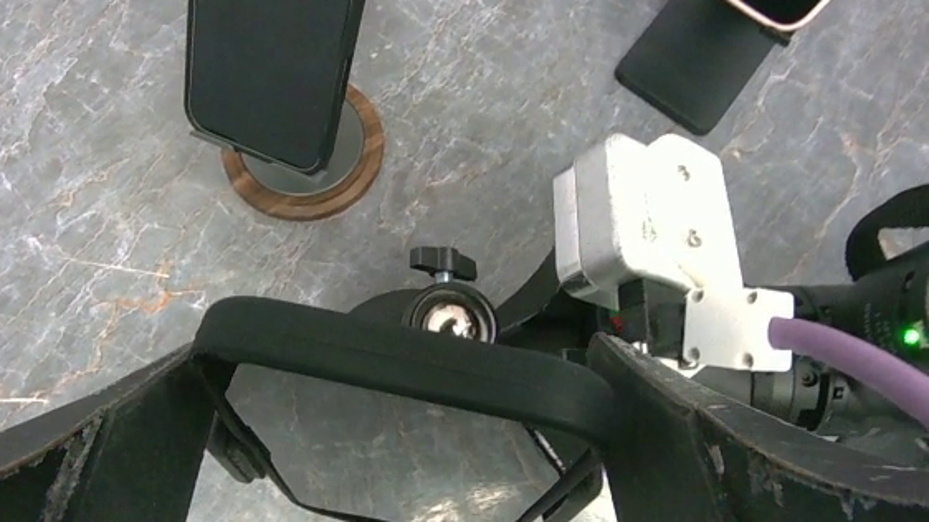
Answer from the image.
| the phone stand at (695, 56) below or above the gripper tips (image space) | above |
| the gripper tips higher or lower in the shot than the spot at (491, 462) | higher |
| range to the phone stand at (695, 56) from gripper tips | 34 centimetres |
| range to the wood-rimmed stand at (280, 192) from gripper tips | 23 centimetres |
